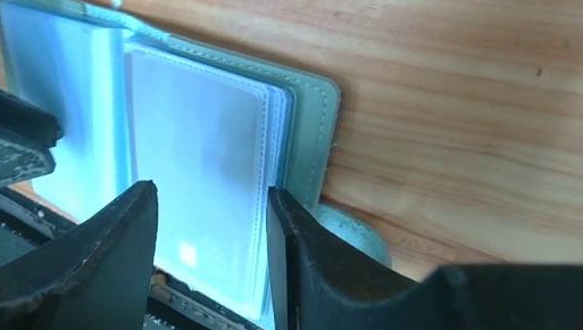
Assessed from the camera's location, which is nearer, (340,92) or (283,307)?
(283,307)

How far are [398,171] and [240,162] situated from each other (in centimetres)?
4.7

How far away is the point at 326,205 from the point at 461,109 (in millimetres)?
51

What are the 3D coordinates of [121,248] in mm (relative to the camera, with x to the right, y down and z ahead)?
(-35, 17, 97)

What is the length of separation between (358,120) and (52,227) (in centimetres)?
21.2

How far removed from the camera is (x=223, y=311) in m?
0.224

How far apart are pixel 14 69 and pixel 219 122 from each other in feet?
0.371

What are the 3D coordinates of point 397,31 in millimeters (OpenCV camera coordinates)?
(26, -33, 123)

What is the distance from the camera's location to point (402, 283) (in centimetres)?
7.6

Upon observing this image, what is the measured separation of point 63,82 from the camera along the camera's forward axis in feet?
0.602

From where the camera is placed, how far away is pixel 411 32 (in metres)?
0.121

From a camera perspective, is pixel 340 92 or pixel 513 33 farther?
pixel 340 92

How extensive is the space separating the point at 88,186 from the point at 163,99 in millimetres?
66

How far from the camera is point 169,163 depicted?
0.169 m

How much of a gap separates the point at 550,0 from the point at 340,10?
0.046 meters

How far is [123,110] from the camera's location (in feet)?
0.569

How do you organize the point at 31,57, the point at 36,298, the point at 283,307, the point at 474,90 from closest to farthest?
the point at 36,298 < the point at 283,307 < the point at 474,90 < the point at 31,57

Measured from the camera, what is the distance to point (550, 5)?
10.6cm

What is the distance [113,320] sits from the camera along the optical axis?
9.1cm

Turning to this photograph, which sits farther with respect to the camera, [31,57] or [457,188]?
[31,57]

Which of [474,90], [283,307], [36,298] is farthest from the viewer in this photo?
[474,90]

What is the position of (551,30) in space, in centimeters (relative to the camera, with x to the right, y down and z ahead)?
(5.4, -2.9, 10.8)

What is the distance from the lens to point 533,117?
0.385ft
